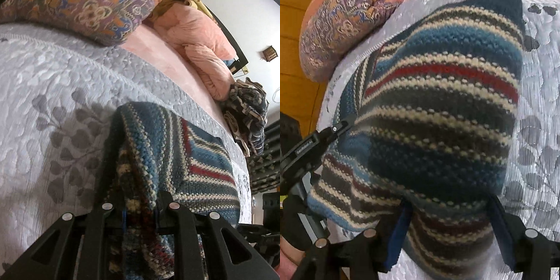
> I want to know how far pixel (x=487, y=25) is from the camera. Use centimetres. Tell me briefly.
9.7 cm or so.
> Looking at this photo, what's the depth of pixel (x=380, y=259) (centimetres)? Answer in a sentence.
It's roughly 6.1 cm from the lens.
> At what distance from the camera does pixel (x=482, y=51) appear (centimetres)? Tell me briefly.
Estimated at 9.6 cm.
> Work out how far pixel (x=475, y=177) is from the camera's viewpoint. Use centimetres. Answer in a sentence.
It's roughly 9.6 cm from the lens.
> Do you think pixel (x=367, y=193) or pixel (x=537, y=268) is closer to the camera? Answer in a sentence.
It's pixel (x=537, y=268).
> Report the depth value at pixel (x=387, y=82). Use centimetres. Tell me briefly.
About 13.3 cm.
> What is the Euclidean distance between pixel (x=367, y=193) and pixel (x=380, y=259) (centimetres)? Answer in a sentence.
I'd say 7.3 cm.
